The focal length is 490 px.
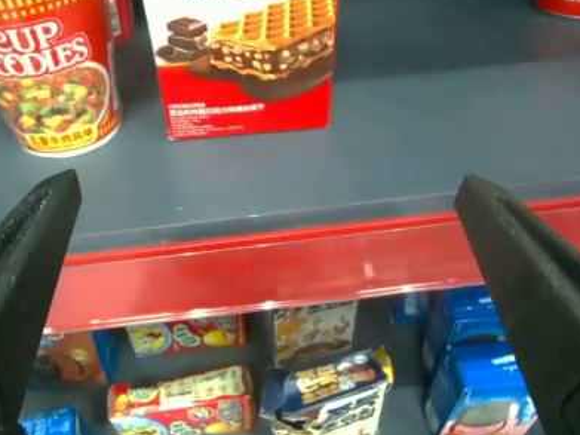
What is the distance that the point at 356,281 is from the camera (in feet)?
0.842

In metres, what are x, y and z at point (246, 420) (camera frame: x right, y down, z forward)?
(-0.051, 0.235, 0.556)

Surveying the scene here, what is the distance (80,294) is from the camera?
23.2 cm

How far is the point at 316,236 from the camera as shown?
0.245 meters

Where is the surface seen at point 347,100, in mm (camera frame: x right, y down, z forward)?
(37, -78, 327)

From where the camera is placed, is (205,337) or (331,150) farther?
(205,337)

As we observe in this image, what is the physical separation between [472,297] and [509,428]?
15.1cm

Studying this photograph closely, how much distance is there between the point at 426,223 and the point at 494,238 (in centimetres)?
14.4

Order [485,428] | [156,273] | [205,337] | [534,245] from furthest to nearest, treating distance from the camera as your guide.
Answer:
[205,337] → [485,428] → [156,273] → [534,245]

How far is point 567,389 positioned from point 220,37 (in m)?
0.221

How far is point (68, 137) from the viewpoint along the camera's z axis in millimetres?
273

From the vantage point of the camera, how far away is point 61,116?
0.261 metres

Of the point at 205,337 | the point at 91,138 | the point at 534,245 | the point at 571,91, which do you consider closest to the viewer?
the point at 534,245

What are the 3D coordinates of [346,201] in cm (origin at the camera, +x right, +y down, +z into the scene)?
(2.8, -0.9, 25.5)

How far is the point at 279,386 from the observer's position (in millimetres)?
460

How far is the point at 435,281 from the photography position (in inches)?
10.46

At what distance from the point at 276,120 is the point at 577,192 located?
0.166 metres

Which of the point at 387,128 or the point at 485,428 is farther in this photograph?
the point at 485,428

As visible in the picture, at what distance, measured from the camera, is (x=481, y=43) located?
0.384 m

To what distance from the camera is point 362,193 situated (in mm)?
260

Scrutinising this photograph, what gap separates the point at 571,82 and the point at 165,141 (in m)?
0.272

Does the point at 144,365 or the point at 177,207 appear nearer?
the point at 177,207

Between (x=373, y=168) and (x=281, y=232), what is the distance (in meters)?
0.069
